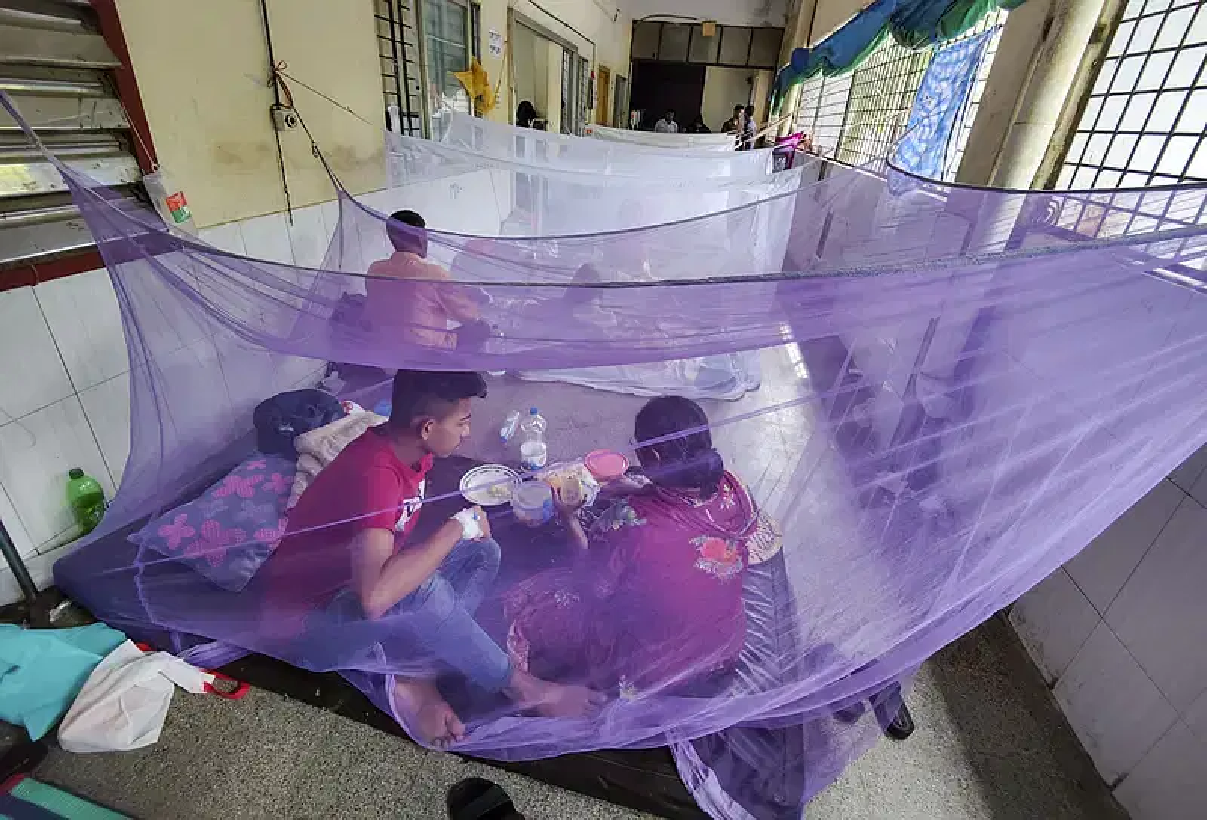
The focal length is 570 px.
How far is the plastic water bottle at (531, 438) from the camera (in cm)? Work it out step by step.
Edge pixels: (530, 408), (535, 470)
Real size across the view: about 18.4 cm
Size in the image = sqrt((535 - 530)^2 + (470 - 408)^2) = 62 px
Distance from the camera = focal length * real size / size in the image = 570 * 18.4 / 62 = 169.2 cm
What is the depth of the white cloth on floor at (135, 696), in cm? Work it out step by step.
Edge pixels: (75, 753), (173, 656)
Real size across the view: about 29.2 cm
Size in the image = sqrt((173 - 75)^2 + (753 - 656)^2) = 138 px
Distance from the camera = focal length * real size / size in the image = 570 * 29.2 / 138 = 120.6 cm
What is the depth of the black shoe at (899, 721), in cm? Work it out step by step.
Edge pixels: (907, 706), (889, 737)
Real size across the view: about 8.3 cm
Size in the image = sqrt((907 - 889)^2 + (737 - 706)^2) = 36 px
Distance from the camera = focal length * real size / size in the image = 570 * 8.3 / 36 = 131.4 cm
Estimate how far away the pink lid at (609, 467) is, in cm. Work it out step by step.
Edge pixels: (584, 465), (628, 465)
Real size across the view: about 10.5 cm
Size in the image = 628 - 584 = 44 px
Distance from the camera = focal length * real size / size in the image = 570 * 10.5 / 44 = 136.0 cm
